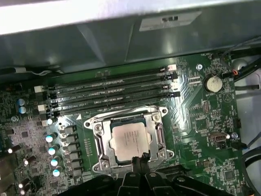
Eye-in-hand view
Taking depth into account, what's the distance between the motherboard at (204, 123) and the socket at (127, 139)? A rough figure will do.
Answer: 0.10 meters
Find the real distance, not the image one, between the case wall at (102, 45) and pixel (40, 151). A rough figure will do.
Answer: 0.16 meters
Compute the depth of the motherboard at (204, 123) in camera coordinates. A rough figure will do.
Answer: 0.21 meters
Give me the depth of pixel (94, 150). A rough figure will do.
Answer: 0.20 meters
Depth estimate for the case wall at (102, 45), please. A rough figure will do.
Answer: 0.11 meters
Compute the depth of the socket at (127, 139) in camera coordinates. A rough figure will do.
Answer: 0.19 meters
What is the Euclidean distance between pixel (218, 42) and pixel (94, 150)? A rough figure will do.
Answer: 0.18 meters
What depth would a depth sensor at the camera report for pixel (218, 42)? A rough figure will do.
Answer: 0.16 meters
